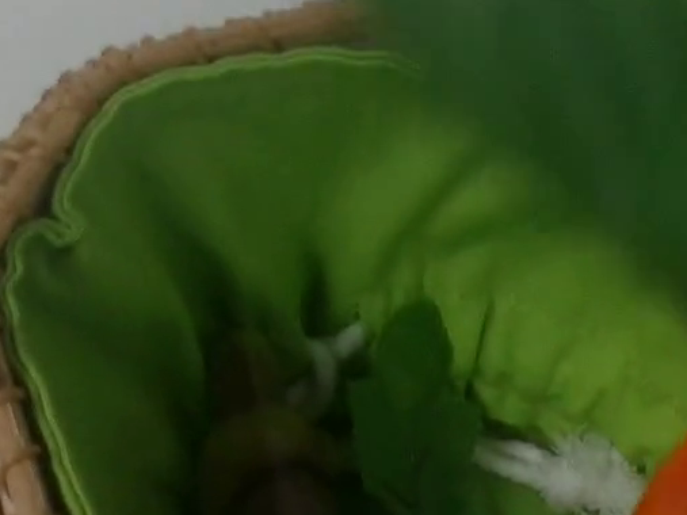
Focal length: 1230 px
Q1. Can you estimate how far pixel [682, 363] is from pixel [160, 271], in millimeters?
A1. 117 mm

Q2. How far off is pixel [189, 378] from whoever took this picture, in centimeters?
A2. 26.2 cm

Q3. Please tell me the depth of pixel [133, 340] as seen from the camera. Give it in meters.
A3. 0.242 m

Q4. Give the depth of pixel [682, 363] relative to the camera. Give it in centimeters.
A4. 27.2 cm

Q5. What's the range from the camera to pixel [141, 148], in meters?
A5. 0.236 m

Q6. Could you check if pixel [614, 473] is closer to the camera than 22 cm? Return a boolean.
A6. false

